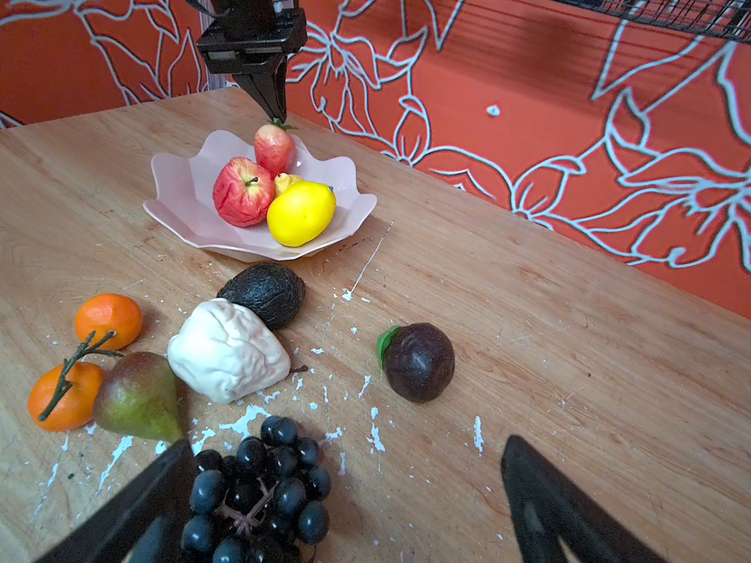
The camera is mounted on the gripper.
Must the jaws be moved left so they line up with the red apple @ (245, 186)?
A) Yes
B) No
A)
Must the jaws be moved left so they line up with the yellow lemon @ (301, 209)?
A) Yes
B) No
A)
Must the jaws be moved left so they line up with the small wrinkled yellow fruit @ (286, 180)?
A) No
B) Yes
B)
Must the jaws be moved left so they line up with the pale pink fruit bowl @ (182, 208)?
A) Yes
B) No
A)
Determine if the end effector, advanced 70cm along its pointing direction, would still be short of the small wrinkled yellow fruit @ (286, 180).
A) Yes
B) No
B)
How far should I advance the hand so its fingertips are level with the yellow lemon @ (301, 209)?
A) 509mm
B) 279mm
B)
